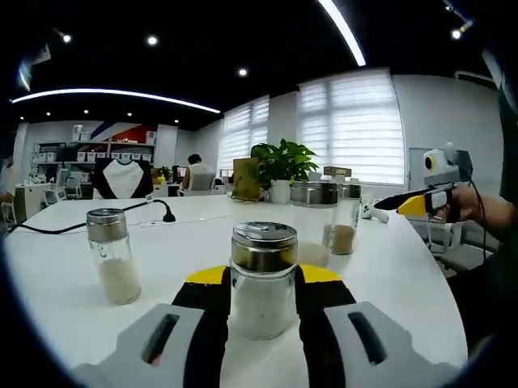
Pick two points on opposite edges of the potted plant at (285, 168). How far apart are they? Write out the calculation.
Real span ~ 30.9 cm
Edge pixels: (258, 177), (312, 161)
Span in pixels = sqrt((312 - 258)**2 + (177 - 161)**2) = 56 px
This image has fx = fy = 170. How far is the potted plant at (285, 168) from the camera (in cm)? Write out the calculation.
Depth = focal length * real span / span in pixels = 170 * 30.9 / 56 = 93.8 cm
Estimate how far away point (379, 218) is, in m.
0.50
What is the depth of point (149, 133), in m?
3.79
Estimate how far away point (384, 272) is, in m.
0.18
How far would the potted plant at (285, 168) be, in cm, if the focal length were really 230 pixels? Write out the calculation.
Depth = focal length * real span / span in pixels = 230 * 30.9 / 56 = 126.9 cm
